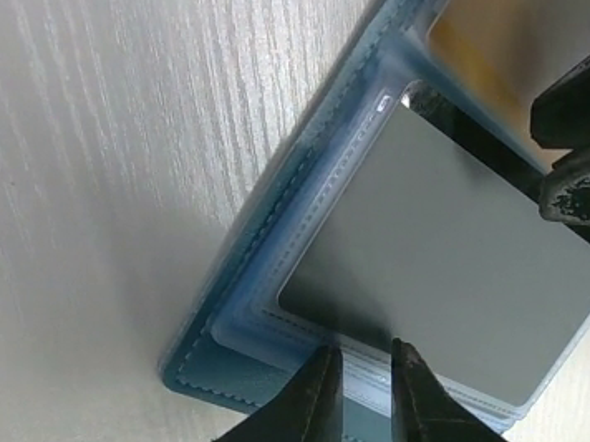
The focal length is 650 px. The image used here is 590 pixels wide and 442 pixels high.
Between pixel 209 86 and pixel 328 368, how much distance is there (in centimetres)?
5.7

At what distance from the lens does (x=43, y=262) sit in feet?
0.393

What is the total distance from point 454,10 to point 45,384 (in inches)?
4.34

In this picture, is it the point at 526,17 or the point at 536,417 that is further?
the point at 536,417

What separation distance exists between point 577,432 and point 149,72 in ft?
0.611

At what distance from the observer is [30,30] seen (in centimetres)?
10.8

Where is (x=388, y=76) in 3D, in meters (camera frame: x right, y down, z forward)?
(0.019, -0.029, 0.132)

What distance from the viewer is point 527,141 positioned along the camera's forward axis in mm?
148

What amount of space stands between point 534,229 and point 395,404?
2.43 inches

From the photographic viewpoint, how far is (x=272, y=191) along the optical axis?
5.26 inches

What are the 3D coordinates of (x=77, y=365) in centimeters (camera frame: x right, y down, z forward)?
(-4.2, 2.8, 12.8)

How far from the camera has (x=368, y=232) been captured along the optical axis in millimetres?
140

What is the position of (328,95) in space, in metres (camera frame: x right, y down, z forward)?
(0.007, -0.025, 0.131)

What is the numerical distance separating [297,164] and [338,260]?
0.076ft

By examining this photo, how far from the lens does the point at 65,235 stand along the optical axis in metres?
0.120

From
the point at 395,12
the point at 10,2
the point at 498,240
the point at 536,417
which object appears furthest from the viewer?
the point at 536,417

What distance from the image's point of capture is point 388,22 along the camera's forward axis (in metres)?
0.131

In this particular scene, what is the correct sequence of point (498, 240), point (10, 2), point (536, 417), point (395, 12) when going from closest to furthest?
point (10, 2) → point (395, 12) → point (498, 240) → point (536, 417)

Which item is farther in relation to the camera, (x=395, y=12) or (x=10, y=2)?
(x=395, y=12)

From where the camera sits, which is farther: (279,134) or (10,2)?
(279,134)

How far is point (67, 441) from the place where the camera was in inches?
5.21

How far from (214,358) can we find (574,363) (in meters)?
0.125

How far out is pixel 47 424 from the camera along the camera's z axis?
130mm
